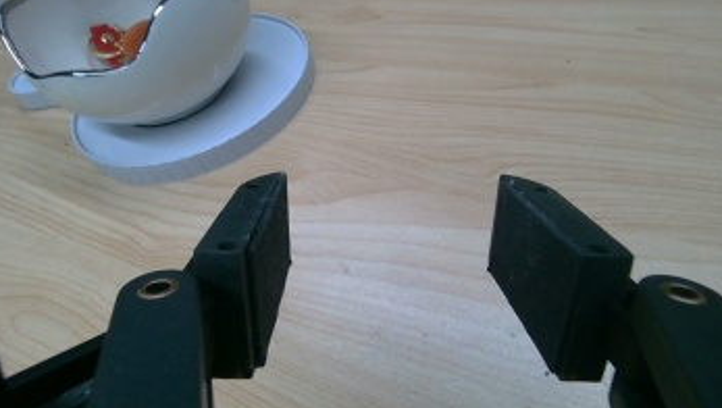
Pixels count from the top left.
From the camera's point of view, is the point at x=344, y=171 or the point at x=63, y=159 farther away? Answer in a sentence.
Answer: The point at x=63, y=159 is deeper.
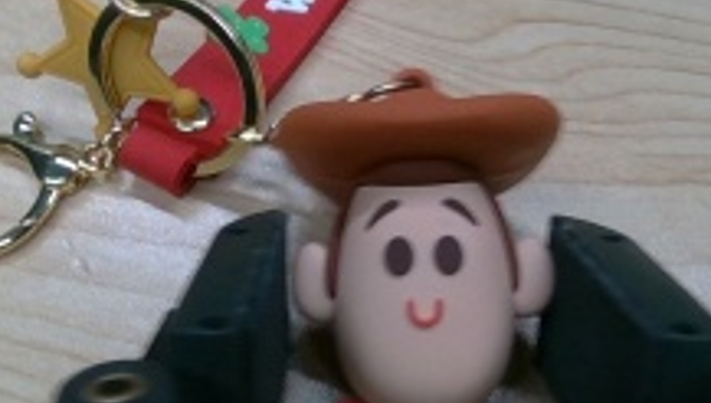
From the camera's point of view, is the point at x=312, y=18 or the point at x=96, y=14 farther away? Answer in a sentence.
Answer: The point at x=312, y=18 is deeper.
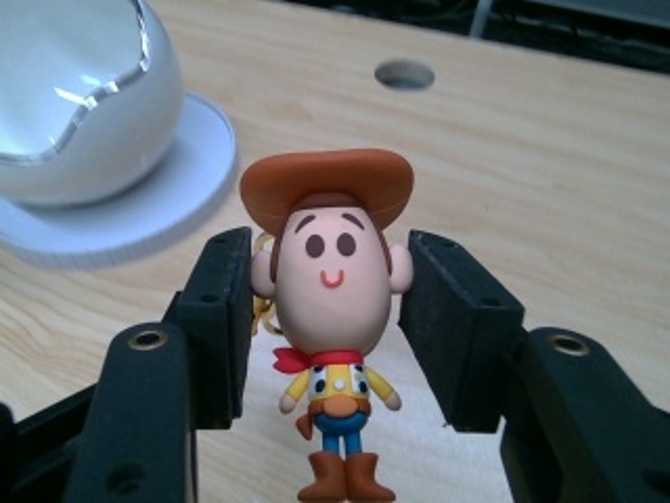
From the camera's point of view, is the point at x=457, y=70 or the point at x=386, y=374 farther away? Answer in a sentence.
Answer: The point at x=457, y=70 is deeper.
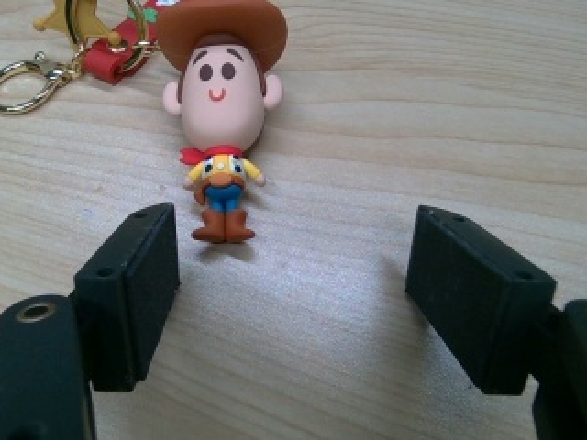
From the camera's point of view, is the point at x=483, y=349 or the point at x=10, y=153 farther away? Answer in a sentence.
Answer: The point at x=10, y=153 is deeper.
